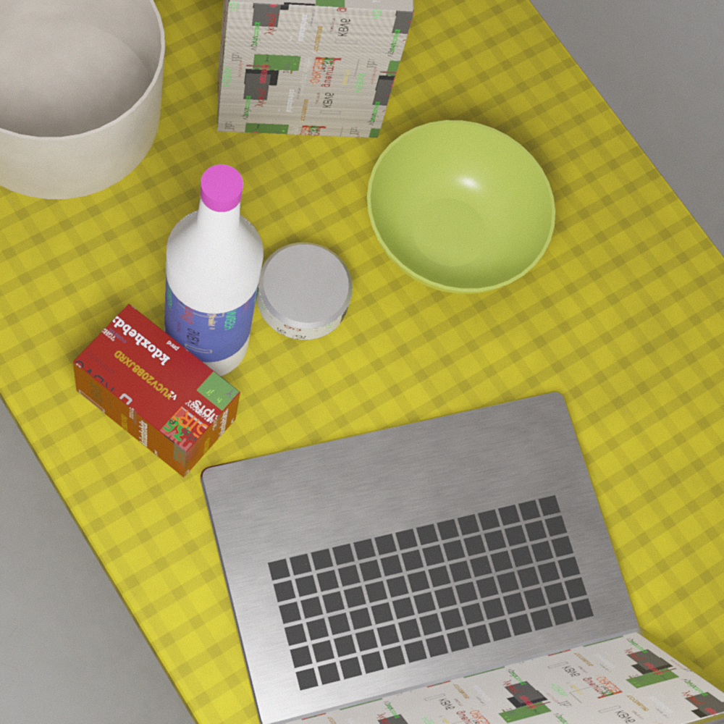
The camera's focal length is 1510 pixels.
Is the can @ (304, 291) more than 100 centimetres from where the picture was taken? (yes/no)
Answer:
yes
Now find how far the laptop @ (441, 581) is from the can @ (304, 291). Report lengths in centimetres.
Answer:
28 centimetres
depth from camera for the bowl @ (460, 206)
Report lengths in centimetres.
Answer:
144 centimetres
